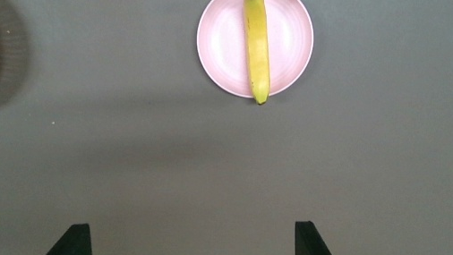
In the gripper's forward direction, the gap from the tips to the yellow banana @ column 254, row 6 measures 39.6 centimeters.
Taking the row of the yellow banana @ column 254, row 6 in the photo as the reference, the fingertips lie below it.
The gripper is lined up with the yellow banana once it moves 7.5 centimeters right and 16.3 centimeters up.
